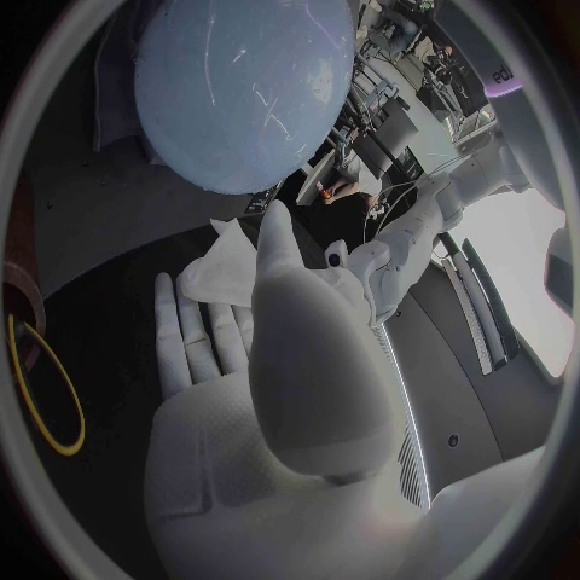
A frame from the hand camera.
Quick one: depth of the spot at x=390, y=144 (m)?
0.945 meters
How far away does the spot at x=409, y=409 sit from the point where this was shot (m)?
1.040 meters
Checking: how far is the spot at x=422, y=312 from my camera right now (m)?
1.438 meters
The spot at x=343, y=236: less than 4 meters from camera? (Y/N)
Y
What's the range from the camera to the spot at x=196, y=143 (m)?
0.075 meters
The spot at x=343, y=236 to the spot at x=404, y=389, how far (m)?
1.990 meters
